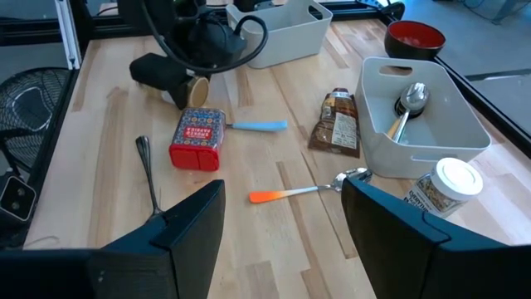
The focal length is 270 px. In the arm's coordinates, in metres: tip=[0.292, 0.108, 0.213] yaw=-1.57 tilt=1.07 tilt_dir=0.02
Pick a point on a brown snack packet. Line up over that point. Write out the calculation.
Brown snack packet: at (334, 138)
Going straight down, the gripper lands: below the image
Gap right in the image: about 0.096 m
Gap up in the image: about 0.238 m
Image right, in the arm's axes = (cos(yaw), sin(yaw)) = (cos(-1.57), sin(-1.57)) = (0.001, -1.000)
Image up, in the arm's axes = (-sin(yaw), cos(yaw)) = (1.000, 0.001)
Move = gap right * image right + gap up * image up = 0.096 * (0.001, -1.000) + 0.238 * (1.000, 0.001) = (0.238, -0.096) m
New position = tip + move = (0.292, 0.108) + (0.238, -0.096) = (0.530, 0.012) m
Length of the move = sqrt(0.238^2 + (-0.096)^2) = 0.257 m
Lined up to begin with (within 0.02 m)? 0.257 >= 0.02, so no
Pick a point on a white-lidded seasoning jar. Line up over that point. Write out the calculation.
White-lidded seasoning jar: at (446, 187)
Going straight down, the gripper lands: below the image
Gap right in the image: about 0.166 m
Gap up in the image: about 0.087 m
Image right, in the arm's axes = (cos(yaw), sin(yaw)) = (cos(-1.57), sin(-1.57)) = (0.001, -1.000)
Image up, in the arm's axes = (-sin(yaw), cos(yaw)) = (1.000, 0.001)
Move = gap right * image right + gap up * image up = 0.166 * (0.001, -1.000) + 0.087 * (1.000, 0.001) = (0.087, -0.166) m
New position = tip + move = (0.292, 0.108) + (0.087, -0.166) = (0.379, -0.058) m
Length of the move = sqrt(0.087^2 + (-0.166)^2) = 0.187 m
Lined up to begin with (within 0.02 m)? 0.187 >= 0.02, so no
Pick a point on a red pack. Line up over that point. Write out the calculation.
Red pack: at (197, 137)
Going straight down, the gripper lands: below the image
Gap right in the image: about -0.107 m
Gap up in the image: about 0.192 m
Image right, in the arm's axes = (cos(yaw), sin(yaw)) = (cos(-1.57), sin(-1.57)) = (0.001, -1.000)
Image up, in the arm's axes = (-sin(yaw), cos(yaw)) = (1.000, 0.001)
Move = gap right * image right + gap up * image up = -0.107 * (0.001, -1.000) + 0.192 * (1.000, 0.001) = (0.192, 0.107) m
New position = tip + move = (0.292, 0.108) + (0.192, 0.107) = (0.484, 0.215) m
Length of the move = sqrt(0.192^2 + 0.107^2) = 0.220 m
Lined up to begin with (within 0.02 m)? 0.220 >= 0.02, so no
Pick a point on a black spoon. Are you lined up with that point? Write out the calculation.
Black spoon: at (143, 141)
Going straight down, the gripper lands: below the image
Gap right in the image: about -0.203 m
Gap up in the image: about 0.216 m
Image right, in the arm's axes = (cos(yaw), sin(yaw)) = (cos(-1.57), sin(-1.57)) = (0.001, -1.000)
Image up, in the arm's axes = (-sin(yaw), cos(yaw)) = (1.000, 0.001)
Move = gap right * image right + gap up * image up = -0.203 * (0.001, -1.000) + 0.216 * (1.000, 0.001) = (0.216, 0.203) m
New position = tip + move = (0.292, 0.108) + (0.216, 0.203) = (0.508, 0.311) m
Length of the move = sqrt(0.216^2 + 0.203^2) = 0.296 m
Lined up (within 0.02 m)? 0.296 >= 0.02, so no
